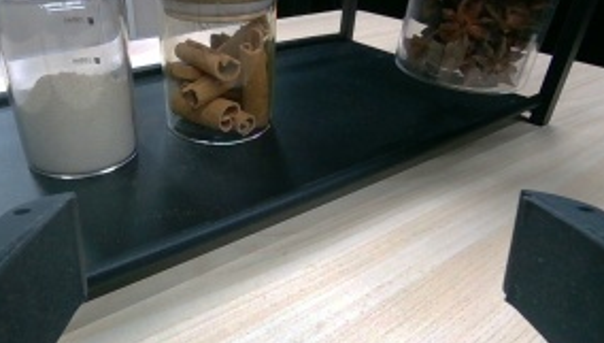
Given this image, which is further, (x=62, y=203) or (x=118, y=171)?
(x=118, y=171)

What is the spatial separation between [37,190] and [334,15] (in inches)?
21.79

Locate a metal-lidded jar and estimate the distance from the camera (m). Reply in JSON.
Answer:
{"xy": [62, 52], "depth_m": 0.199}

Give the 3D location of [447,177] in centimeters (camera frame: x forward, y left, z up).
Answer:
(27.3, -8.2, -0.4)

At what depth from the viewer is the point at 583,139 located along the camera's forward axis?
13.48 inches

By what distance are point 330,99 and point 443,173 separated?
0.351 ft

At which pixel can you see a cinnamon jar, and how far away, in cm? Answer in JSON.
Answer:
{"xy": [217, 52], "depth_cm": 25.4}

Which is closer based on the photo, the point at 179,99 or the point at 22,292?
the point at 22,292

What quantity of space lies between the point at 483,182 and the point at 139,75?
26.1cm

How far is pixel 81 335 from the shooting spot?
0.488 ft

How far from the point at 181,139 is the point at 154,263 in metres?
0.114

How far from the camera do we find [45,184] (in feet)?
0.736

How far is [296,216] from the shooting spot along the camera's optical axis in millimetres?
225

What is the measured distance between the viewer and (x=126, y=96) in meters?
0.234

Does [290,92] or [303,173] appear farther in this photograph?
[290,92]

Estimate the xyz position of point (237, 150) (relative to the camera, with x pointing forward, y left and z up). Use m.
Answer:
(0.267, 0.038, 0.012)

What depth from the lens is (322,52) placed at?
448 millimetres

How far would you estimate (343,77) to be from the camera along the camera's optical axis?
39.0 cm

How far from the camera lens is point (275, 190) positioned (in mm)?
233
